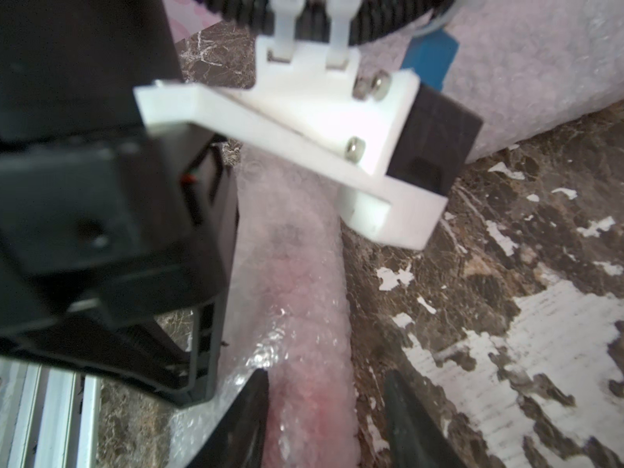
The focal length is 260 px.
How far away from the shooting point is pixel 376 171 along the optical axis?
0.073 meters

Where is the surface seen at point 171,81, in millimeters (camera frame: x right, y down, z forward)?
(-34, -35, 66)

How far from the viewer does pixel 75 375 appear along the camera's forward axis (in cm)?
18.9

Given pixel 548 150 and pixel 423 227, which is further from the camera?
pixel 548 150

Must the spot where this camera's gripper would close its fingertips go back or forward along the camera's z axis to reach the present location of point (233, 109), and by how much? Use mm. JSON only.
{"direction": "back", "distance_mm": 40}

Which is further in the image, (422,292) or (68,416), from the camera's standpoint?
(68,416)

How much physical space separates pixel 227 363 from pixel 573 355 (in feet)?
0.532

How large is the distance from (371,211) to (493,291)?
10.9cm

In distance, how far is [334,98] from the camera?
0.077 meters

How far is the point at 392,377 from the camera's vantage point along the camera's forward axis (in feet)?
0.282

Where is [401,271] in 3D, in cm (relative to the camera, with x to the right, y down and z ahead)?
(5.6, 2.2, 16.0)

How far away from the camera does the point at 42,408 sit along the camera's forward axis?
18.4cm

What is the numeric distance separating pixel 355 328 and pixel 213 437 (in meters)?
0.101

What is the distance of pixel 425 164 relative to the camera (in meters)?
0.077

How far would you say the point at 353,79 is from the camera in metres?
0.075

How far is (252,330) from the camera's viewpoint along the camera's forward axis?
10.9cm

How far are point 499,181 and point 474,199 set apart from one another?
0.021 metres

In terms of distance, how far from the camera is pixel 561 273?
137mm

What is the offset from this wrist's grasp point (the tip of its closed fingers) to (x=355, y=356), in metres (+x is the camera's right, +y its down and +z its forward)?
(0.020, 0.014, 0.052)

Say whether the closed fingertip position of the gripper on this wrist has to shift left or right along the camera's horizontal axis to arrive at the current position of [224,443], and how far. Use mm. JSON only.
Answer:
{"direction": "left", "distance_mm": 27}

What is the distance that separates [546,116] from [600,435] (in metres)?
0.150

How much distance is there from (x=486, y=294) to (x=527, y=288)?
0.069 feet

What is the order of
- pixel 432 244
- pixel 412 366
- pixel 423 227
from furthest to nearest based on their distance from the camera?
pixel 432 244, pixel 412 366, pixel 423 227

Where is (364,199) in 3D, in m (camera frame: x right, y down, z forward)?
(0.017, -0.010, 0.084)

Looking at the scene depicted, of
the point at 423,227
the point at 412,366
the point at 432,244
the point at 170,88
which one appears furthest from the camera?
the point at 432,244

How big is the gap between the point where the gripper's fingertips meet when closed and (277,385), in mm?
18

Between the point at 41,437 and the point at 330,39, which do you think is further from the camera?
the point at 41,437
